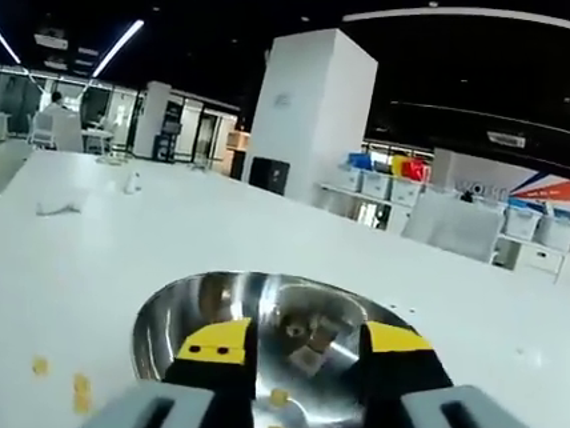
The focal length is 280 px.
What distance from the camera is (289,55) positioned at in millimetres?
3095

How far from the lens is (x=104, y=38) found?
375.2 centimetres

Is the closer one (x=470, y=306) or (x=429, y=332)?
(x=429, y=332)

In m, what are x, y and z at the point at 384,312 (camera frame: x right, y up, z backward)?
(0.083, -0.086, -0.220)

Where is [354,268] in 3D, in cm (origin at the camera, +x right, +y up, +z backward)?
(14.8, -11.9, -58.3)

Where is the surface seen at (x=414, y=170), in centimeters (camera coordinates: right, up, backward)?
(109.1, 35.8, -216.7)

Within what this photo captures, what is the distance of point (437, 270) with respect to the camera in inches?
26.11

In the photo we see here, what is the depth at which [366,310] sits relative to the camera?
225 millimetres

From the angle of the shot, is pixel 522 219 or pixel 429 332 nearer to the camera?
pixel 429 332

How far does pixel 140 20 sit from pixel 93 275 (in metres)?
4.57

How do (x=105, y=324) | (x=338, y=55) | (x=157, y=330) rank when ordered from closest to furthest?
(x=157, y=330), (x=105, y=324), (x=338, y=55)

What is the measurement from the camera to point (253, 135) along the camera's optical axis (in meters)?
3.44

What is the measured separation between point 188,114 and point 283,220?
6129 millimetres

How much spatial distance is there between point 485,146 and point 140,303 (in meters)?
6.93

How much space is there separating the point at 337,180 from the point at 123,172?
212.3 cm

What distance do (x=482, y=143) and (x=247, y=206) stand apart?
6.37 m

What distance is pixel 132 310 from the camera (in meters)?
0.28

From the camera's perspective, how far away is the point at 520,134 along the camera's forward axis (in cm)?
407.4

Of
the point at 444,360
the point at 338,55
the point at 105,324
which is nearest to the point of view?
the point at 105,324

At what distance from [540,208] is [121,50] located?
690.7 centimetres

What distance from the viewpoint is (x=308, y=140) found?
112.72 inches

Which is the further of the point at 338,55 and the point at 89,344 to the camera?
the point at 338,55

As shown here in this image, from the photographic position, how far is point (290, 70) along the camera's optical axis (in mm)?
3062
